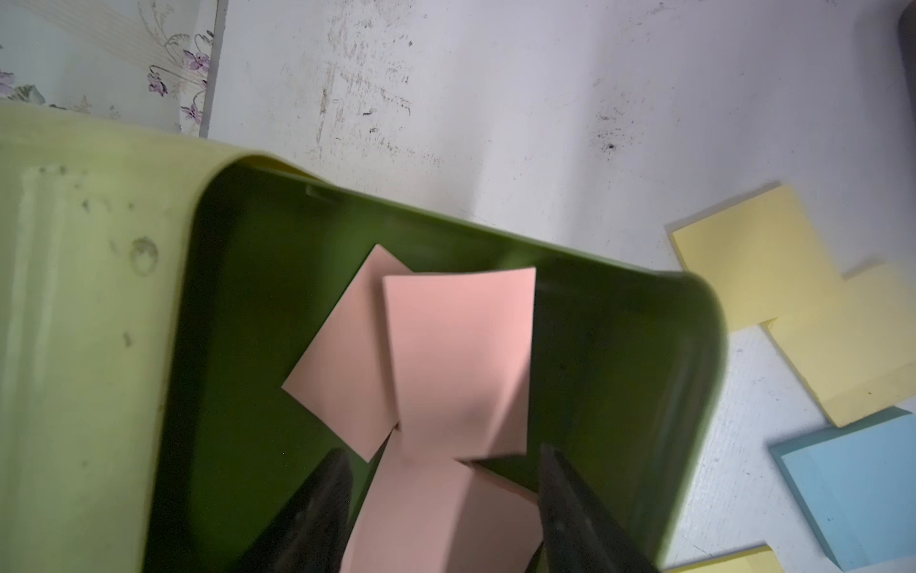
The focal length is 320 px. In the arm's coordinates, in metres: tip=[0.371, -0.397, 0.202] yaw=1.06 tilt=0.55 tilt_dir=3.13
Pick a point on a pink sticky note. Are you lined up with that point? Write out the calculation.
Pink sticky note: at (443, 395)
Going straight down, the gripper lands at: (479, 416)
Offset right in the picture ≈ -0.013 m
Offset up in the picture ≈ 0.007 m
Picture right, in the arm's axes = (cos(yaw), sin(yaw)) = (cos(1.06), sin(1.06)) = (0.489, 0.872)
Picture up, in the arm's axes = (-sin(yaw), cos(yaw)) = (-0.872, 0.489)
Move = offset right * picture right + offset up * picture up = -0.013 * (0.489, 0.872) + 0.007 * (-0.872, 0.489) = (-0.012, -0.008) m
New position = tip + move = (0.371, -0.397) + (-0.012, -0.008) = (0.359, -0.405) m
Length of the move = sqrt((-0.012)^2 + (-0.008)^2) = 0.014 m
Lined up (within 0.02 m)? 0.014 < 0.02, so yes
